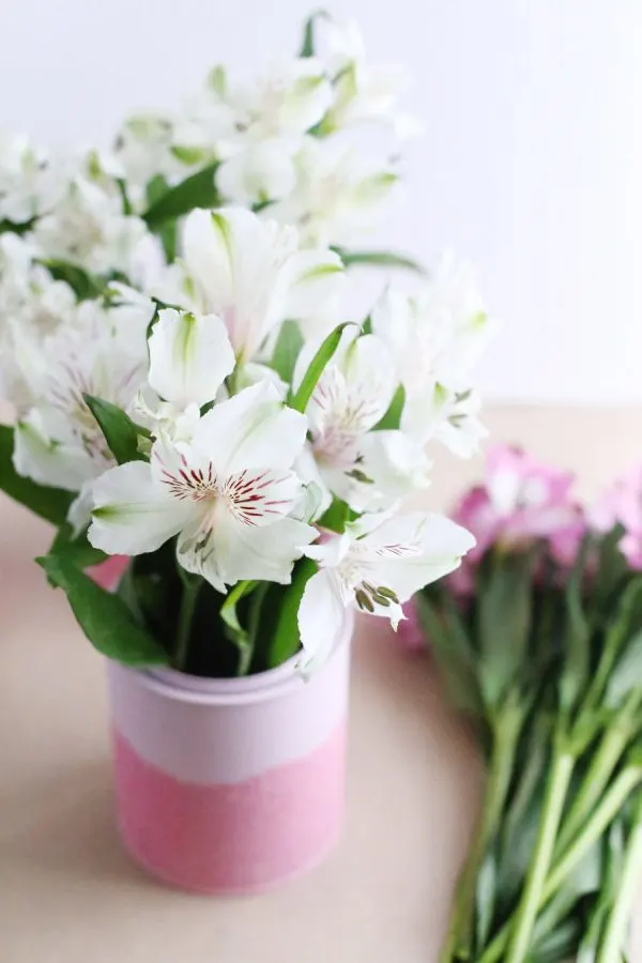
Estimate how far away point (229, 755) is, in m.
0.49
